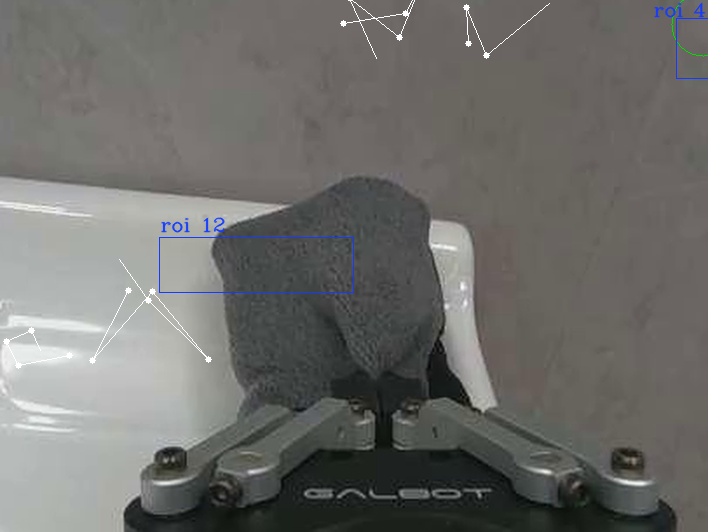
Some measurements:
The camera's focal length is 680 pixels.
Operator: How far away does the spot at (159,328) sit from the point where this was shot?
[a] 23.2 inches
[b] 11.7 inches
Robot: b
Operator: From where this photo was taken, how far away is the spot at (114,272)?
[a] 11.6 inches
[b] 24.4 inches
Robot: a
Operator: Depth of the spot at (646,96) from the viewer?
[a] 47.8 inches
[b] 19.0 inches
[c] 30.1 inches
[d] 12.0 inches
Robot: d
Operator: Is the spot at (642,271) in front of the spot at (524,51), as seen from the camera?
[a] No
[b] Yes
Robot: a
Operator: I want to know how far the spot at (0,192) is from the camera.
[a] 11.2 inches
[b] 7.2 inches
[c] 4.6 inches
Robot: a
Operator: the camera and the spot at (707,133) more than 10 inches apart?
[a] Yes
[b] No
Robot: a
